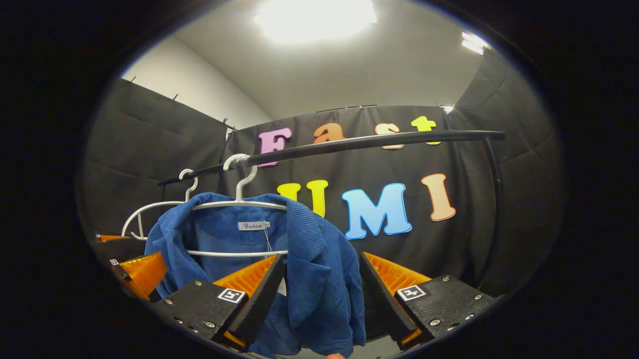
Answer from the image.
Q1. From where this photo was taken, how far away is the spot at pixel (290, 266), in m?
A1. 0.225 metres

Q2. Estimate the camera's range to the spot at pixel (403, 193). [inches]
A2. 30.4 inches

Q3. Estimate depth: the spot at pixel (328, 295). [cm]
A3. 22.2 centimetres

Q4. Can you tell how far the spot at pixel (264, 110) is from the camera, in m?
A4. 2.628 metres

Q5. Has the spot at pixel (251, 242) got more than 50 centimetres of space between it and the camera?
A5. no

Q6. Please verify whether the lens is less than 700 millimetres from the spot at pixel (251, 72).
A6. no

